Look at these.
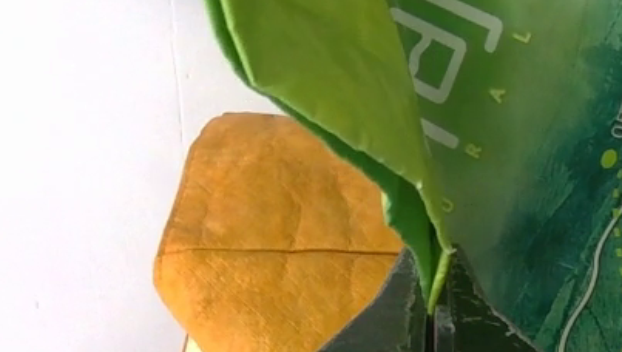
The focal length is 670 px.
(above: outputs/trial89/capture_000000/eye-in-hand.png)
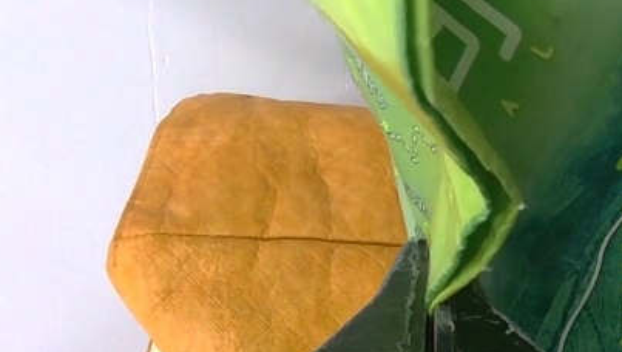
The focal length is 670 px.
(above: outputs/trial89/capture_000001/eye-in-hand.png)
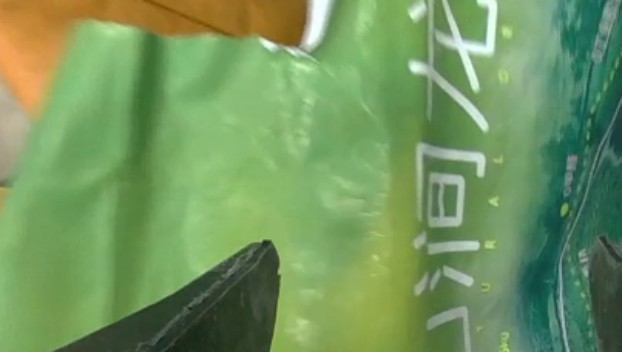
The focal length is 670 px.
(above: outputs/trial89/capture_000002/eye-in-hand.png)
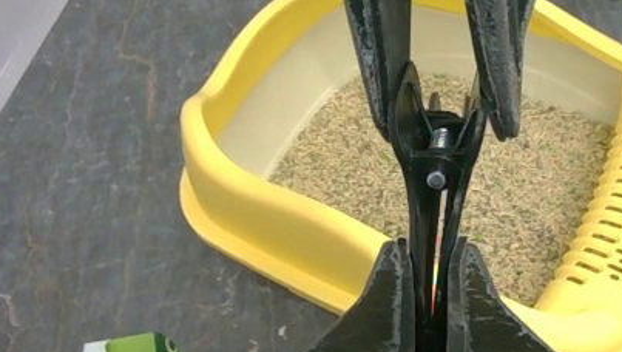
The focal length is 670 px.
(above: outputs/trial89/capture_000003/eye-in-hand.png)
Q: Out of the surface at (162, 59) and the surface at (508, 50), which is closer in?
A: The surface at (508, 50)
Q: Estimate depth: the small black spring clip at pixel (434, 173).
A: 5.7 in
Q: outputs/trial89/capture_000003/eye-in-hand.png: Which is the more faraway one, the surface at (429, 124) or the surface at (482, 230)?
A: The surface at (482, 230)
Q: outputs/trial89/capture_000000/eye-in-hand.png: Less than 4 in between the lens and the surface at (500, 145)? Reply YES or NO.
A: NO
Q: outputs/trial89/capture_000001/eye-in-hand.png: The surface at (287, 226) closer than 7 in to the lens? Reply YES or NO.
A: NO
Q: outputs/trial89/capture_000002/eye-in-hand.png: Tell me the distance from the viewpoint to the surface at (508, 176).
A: 8.5 in
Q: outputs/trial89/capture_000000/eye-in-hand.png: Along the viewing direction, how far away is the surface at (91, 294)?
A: 21.2 in
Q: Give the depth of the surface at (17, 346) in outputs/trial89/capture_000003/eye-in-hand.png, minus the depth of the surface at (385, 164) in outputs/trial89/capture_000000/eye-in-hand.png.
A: 18.1 in
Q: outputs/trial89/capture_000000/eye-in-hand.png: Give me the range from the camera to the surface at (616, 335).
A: 6.1 in
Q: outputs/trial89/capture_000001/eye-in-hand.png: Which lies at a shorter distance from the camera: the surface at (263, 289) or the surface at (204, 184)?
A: The surface at (263, 289)
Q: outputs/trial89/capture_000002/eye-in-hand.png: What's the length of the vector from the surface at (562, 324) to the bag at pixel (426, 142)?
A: 4.1 in
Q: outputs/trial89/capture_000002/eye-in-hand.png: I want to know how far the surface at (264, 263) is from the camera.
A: 5.5 in
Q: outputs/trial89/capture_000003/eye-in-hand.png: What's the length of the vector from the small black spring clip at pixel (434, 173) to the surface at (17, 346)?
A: 20.5 in
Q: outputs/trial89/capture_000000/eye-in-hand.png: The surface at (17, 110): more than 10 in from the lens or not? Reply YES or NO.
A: YES
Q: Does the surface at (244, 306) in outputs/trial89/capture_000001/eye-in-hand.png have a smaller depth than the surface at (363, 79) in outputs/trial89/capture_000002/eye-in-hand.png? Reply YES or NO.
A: NO
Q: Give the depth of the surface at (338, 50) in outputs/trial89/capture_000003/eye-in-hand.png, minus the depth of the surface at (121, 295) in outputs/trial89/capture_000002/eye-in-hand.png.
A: 18.6 in
